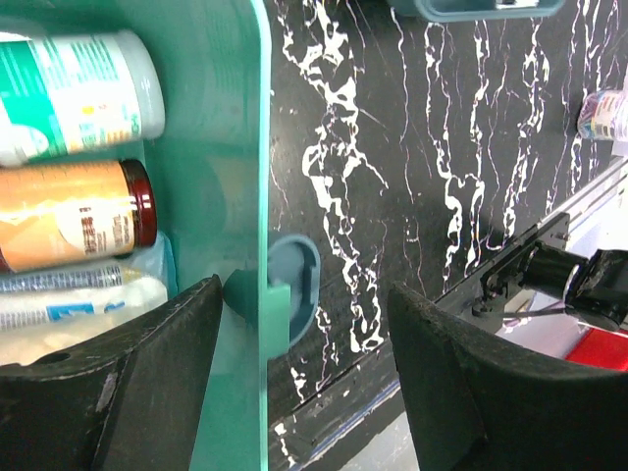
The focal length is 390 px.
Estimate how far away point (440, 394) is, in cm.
8.8
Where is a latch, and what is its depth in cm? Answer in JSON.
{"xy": [298, 294], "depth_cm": 29.7}
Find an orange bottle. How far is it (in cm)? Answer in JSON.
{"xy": [73, 216], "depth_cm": 15.6}
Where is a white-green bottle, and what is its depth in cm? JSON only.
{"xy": [69, 93], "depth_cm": 14.3}
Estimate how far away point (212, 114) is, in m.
0.14
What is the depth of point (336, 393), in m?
0.37
